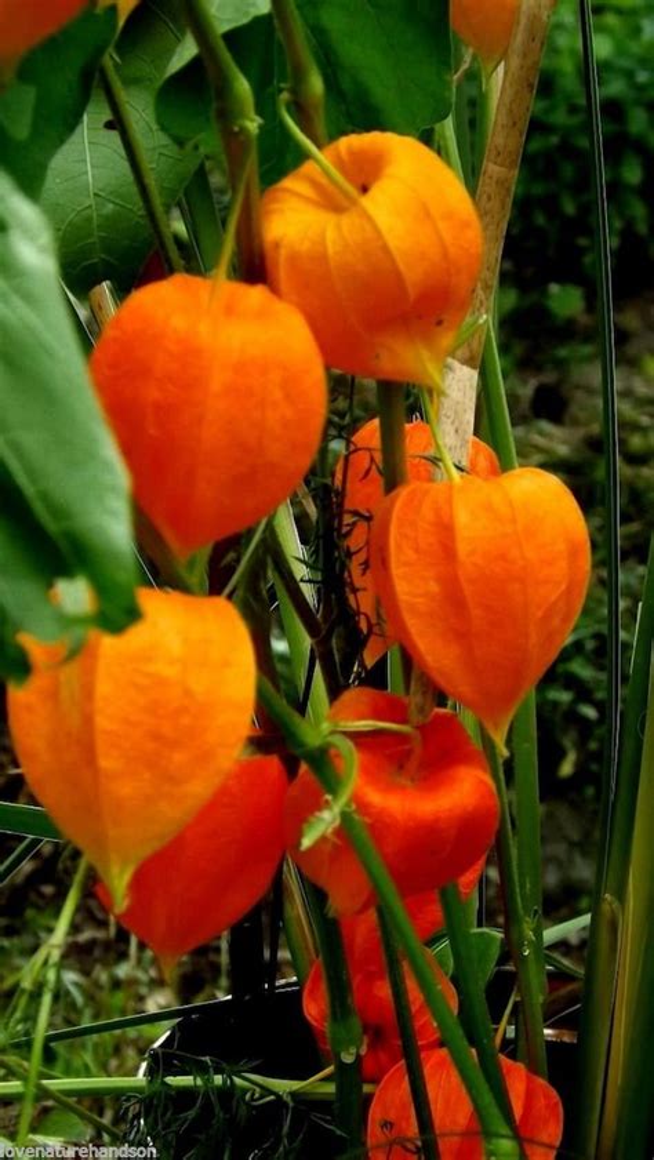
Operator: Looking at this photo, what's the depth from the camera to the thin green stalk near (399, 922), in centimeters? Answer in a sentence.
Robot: The range from the camera to the thin green stalk near (399, 922) is 45.6 cm.
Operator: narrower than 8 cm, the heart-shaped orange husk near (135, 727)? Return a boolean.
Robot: True
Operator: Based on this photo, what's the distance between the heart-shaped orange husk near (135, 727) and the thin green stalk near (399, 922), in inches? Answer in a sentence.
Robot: In the real scene, the heart-shaped orange husk near (135, 727) and the thin green stalk near (399, 922) are separated by 3.5 in, point to point.
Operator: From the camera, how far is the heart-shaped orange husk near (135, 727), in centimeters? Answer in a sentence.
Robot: From the viewpoint of this photo, the heart-shaped orange husk near (135, 727) is 39.3 cm away.
